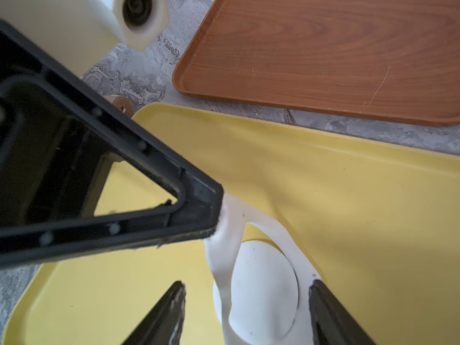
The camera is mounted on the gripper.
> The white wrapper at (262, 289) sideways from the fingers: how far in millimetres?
9 mm right, more or less.
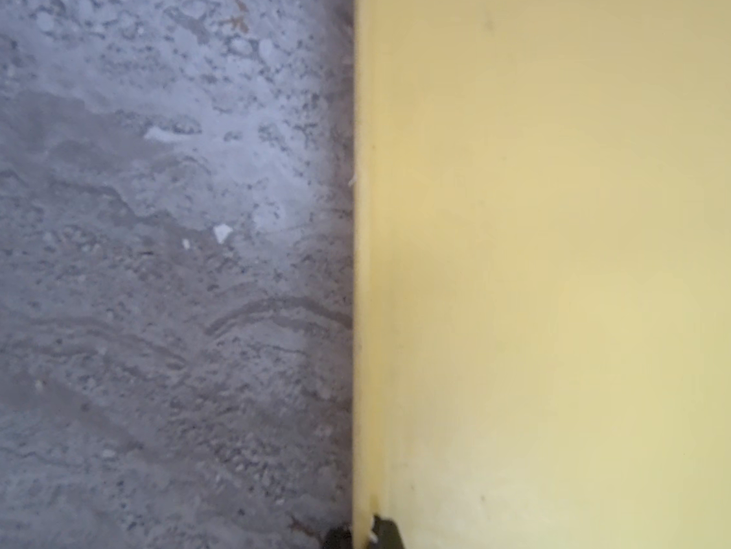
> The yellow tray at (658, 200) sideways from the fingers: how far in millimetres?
65 mm right, more or less.
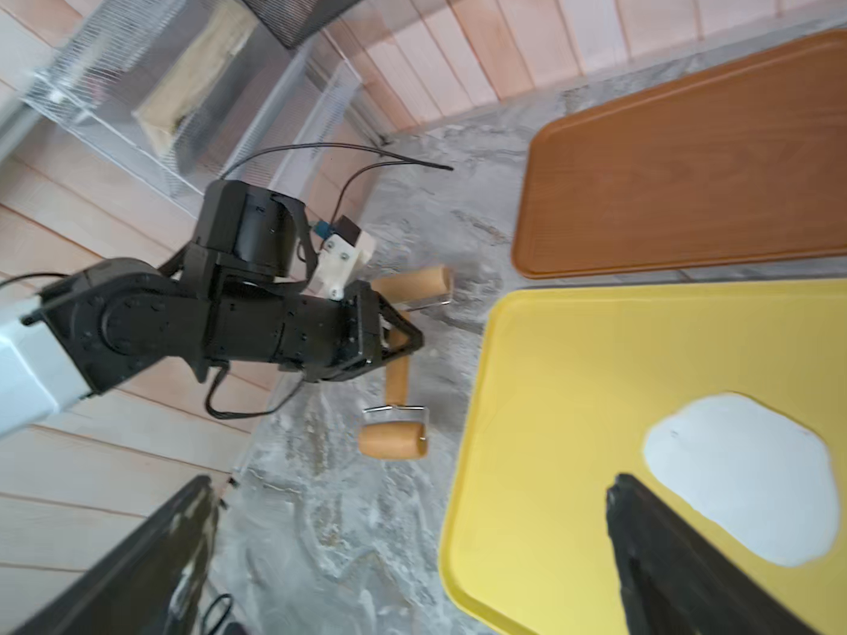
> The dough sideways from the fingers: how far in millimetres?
218 mm right, more or less.
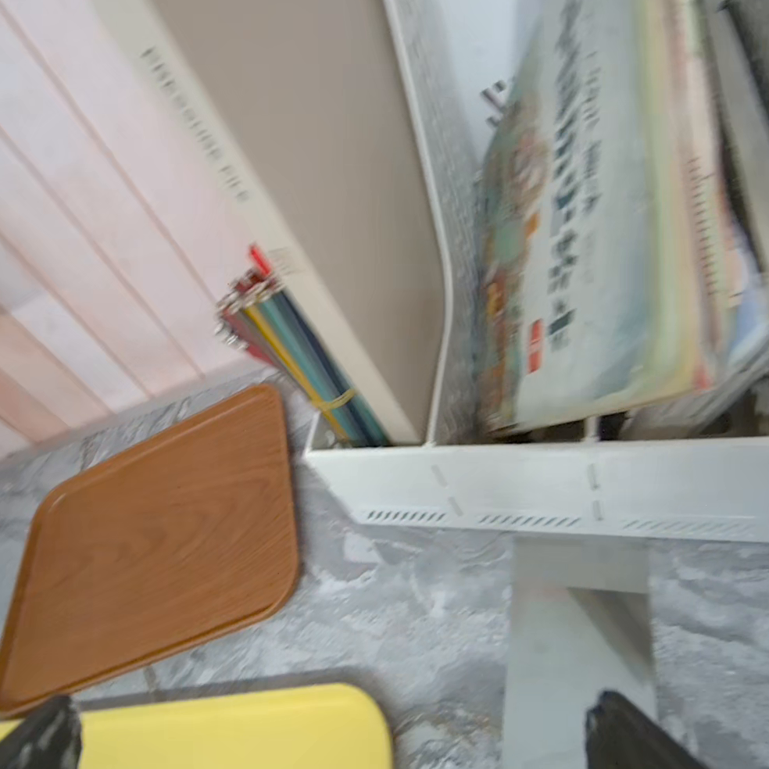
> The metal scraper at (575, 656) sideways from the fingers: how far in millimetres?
130 mm right, more or less.
